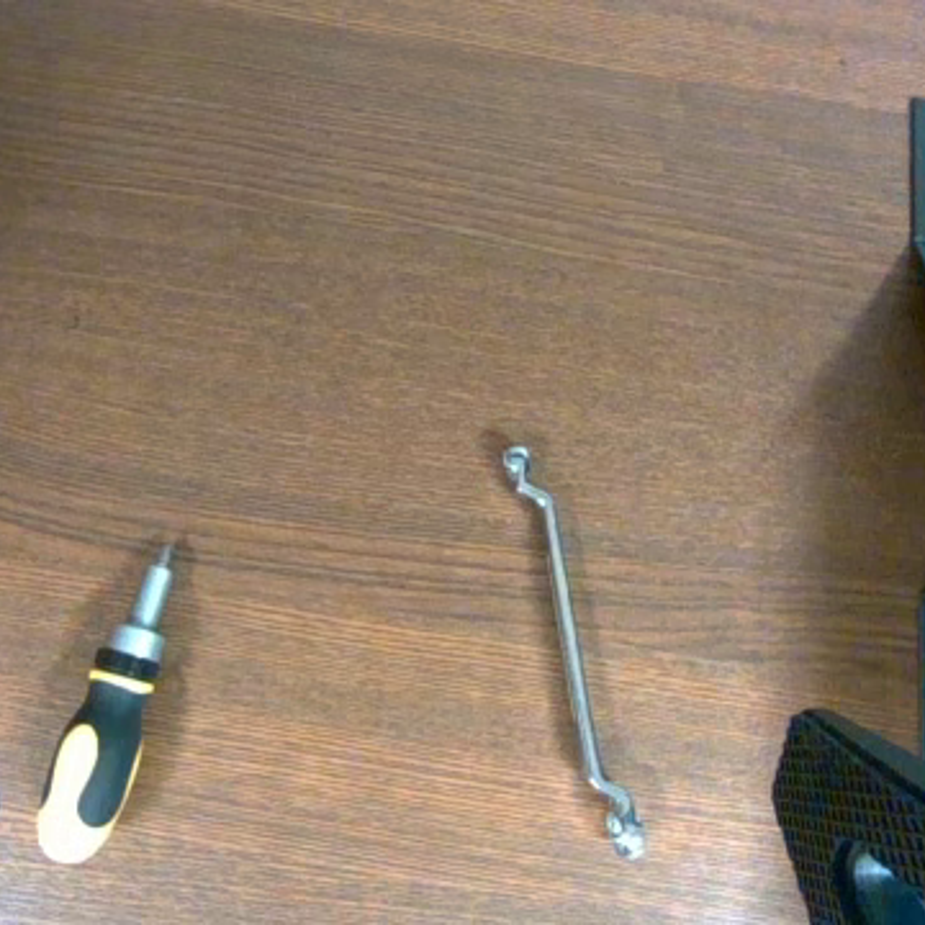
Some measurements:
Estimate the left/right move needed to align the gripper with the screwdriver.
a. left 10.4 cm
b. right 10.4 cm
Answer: a. left 10.4 cm
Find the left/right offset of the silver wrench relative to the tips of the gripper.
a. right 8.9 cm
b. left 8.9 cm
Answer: a. right 8.9 cm
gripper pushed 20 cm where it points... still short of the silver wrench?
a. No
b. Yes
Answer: a. No
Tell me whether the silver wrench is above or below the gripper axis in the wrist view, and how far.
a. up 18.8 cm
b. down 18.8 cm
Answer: b. down 18.8 cm
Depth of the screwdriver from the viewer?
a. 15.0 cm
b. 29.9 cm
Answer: b. 29.9 cm
